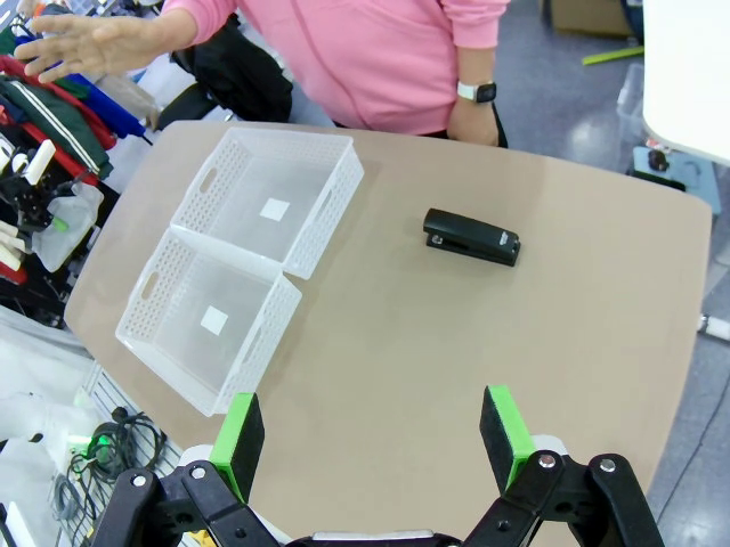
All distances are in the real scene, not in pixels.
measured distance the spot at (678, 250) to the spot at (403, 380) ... 376 millimeters
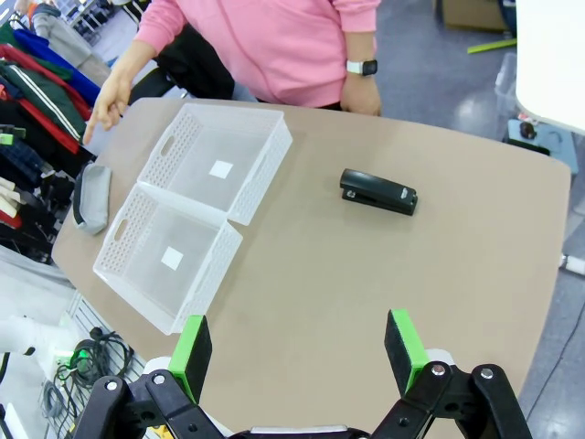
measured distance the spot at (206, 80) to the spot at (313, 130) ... 1671 millimeters
